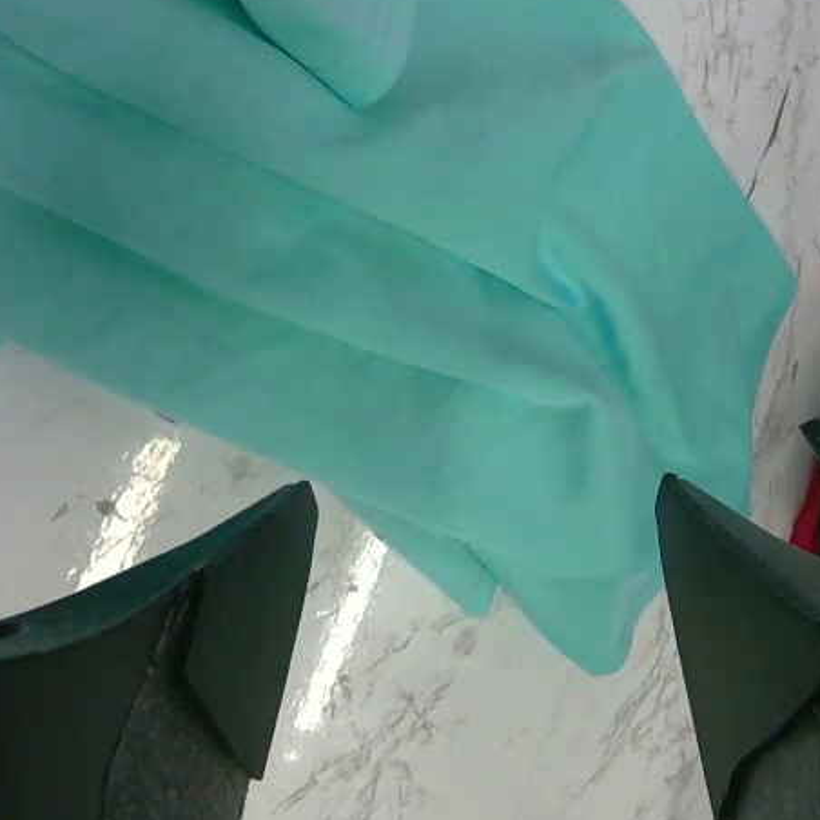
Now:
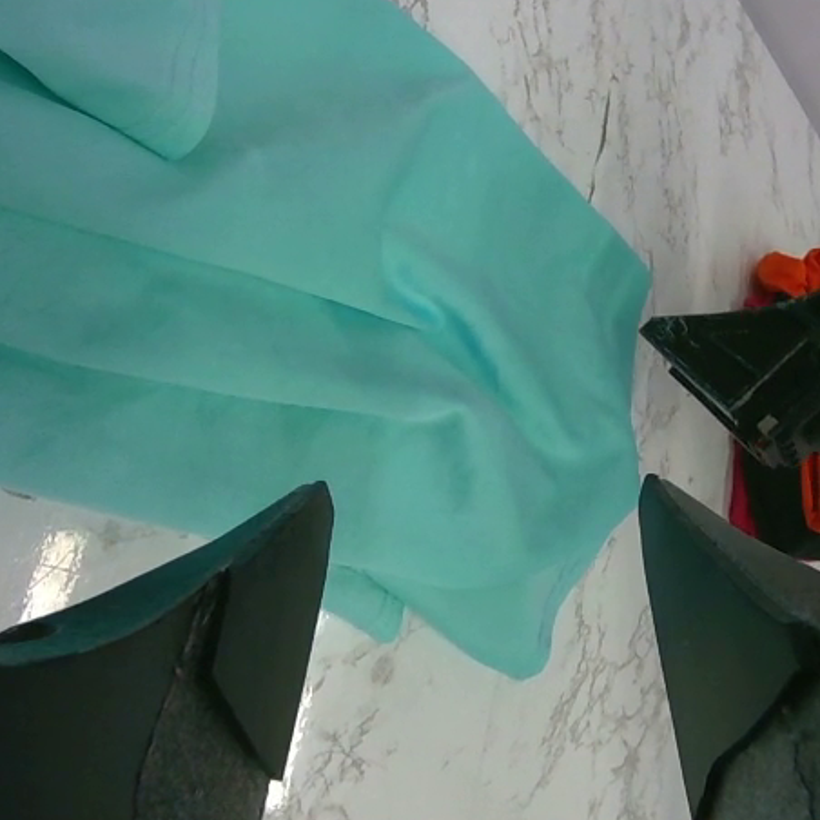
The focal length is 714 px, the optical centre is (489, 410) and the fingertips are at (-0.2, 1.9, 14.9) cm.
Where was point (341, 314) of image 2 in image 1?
[489, 285]
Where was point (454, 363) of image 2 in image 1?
[588, 349]
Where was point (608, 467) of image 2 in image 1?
[720, 477]
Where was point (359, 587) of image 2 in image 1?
[459, 558]
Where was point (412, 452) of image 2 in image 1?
[534, 434]
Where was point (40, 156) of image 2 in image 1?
[238, 91]
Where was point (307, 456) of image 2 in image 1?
[433, 422]
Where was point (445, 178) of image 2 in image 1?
[611, 157]
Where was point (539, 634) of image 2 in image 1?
[621, 633]
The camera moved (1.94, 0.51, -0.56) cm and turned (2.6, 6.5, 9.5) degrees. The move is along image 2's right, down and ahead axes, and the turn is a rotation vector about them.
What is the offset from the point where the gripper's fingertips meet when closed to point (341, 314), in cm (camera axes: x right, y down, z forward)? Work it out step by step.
Match in image 1: (489, 285)
Lens distortion: small
Without the rotation = (489, 285) rotated by (-2.6, -6.5, -9.5) degrees = (390, 326)
Parallax in x = 390 - 341 = 49 px
Pixels from centre = 390 - 489 = -99 px
Depth = (focal length * move right - pixels from centre * move ahead) / parallax = (714 * 1.94 - (-99) * (-0.56)) / 49 = (1385.16 - 55.44) / 49 = 1329.72 / 49 = 27.1 cm
Right of the camera = (x - centre x) * depth / focal length = (341 - 489) * 27.1 / 714 = -5.6 cm
Down from the camera = (y - centre y) * depth / focal length = (314 - 410) * 27.1 / 714 = -3.6 cm
From the fingertips = (right, down, depth) - fingertips = (-5.6, -3.6, 27.1) - (-0.2, 1.9, 14.9) = (-5.4, -5.5, 12.2) cm
Between the fingers? no
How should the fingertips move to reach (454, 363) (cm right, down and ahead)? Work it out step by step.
Match in image 1: (588, 349)
Lens distortion: small
Without the rotation = (588, 349) rotated by (-2.6, -6.5, -9.5) degrees = (498, 373)
Parallax in x = 498 - 454 = 44 px
Pixels from centre = 498 - 489 = 9 px
Depth = (focal length * move right - pixels from centre * move ahead) / parallax = (714 * 1.94 - 9 * (-0.56)) / 44 = (1385.16 - (-5.04)) / 44 = 1390.2 / 44 = 31.6 cm
Right of the camera = (x - centre x) * depth / focal length = (454 - 489) * 31.6 / 714 = -1.5 cm
Down from the camera = (y - centre y) * depth / focal length = (363 - 410) * 31.6 / 714 = -2.1 cm
From the fingertips = (right, down, depth) - fingertips = (-1.5, -2.1, 31.6) - (-0.2, 1.9, 14.9) = (-1.3, -4.0, 16.7) cm
Between the fingers? no
